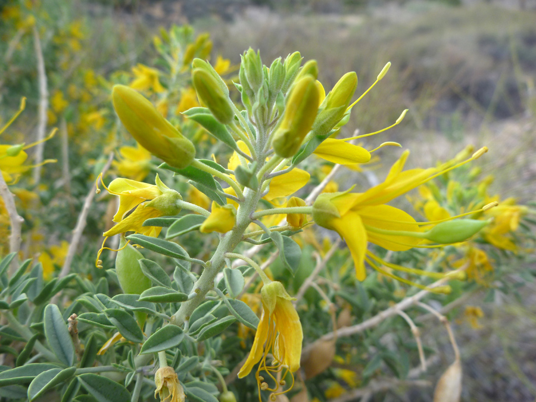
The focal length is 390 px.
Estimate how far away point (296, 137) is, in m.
0.051
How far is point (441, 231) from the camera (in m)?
0.052
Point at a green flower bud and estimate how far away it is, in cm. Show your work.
Location: (296, 117)
Edges: (282, 156), (312, 77)
Span in pixels = √((312 - 282)² + (156 - 77)²) = 85 px
Physical span ≈ 1.1 cm
Depth = focal length · physical span / span in pixels = 390 · 1.1 / 85 = 5.0 cm
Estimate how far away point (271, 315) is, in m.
0.060
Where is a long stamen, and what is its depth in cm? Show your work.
Location: (419, 271)
Edges: (367, 254), (464, 278)
Span in pixels = √((464 - 367)² + (278 - 254)²) = 100 px
Physical span ≈ 1.5 cm
Depth = focal length · physical span / span in pixels = 390 · 1.5 / 100 = 5.8 cm
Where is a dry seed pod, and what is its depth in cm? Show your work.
Location: (318, 357)
Edges: (305, 379), (333, 339)
Span in pixels = √((333 - 305)² + (379 - 339)²) = 49 px
Physical span ≈ 1.2 cm
Depth = focal length · physical span / span in pixels = 390 · 1.2 / 49 = 9.6 cm
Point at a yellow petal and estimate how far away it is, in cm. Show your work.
Location: (288, 333)
Edges: (283, 298), (293, 371)
Span in pixels = √((293 - 283)² + (371 - 298)²) = 74 px
Physical span ≈ 1.1 cm
Depth = focal length · physical span / span in pixels = 390 · 1.1 / 74 = 5.8 cm
